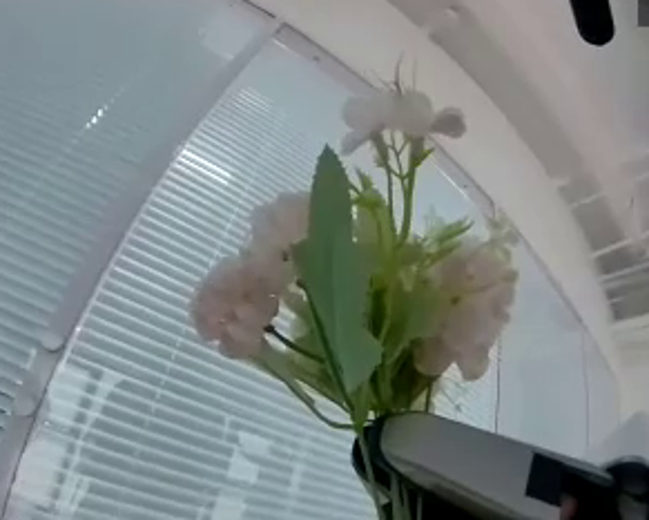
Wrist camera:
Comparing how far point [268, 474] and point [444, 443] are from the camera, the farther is point [268, 474].
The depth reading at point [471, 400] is 83.0cm.
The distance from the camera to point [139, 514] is 33.4cm.
